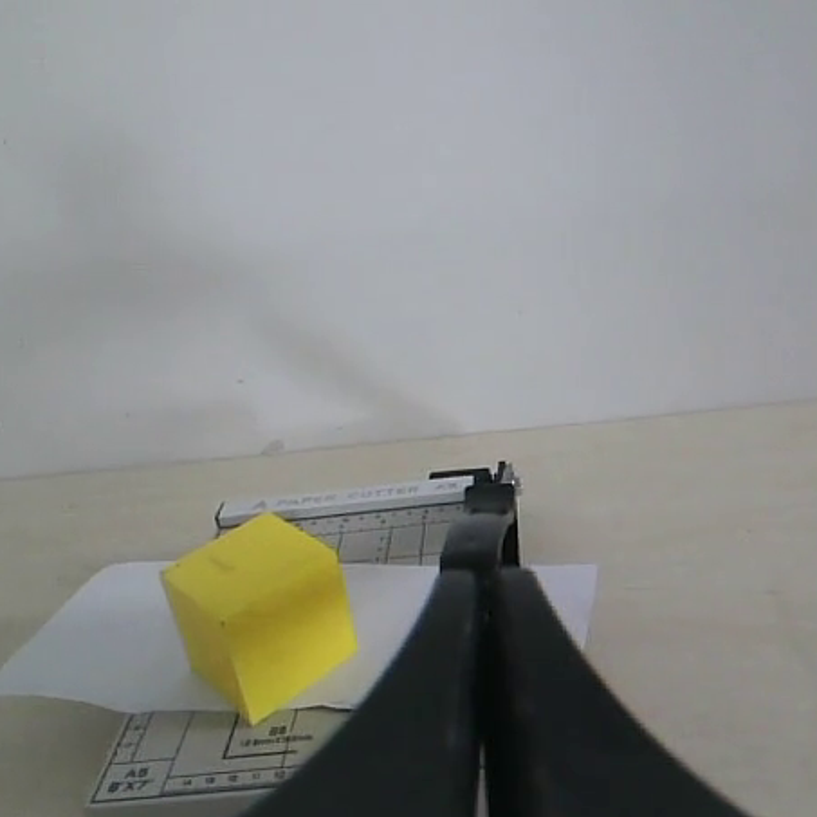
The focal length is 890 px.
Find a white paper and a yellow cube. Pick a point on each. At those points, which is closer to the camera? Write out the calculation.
White paper: pixel (110, 653), depth ≈ 47.4 cm
Yellow cube: pixel (260, 603), depth ≈ 40.3 cm
Depths: 40.3 < 47.4
Closer: yellow cube
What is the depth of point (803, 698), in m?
0.440
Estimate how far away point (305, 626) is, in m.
0.423
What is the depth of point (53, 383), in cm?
71.3
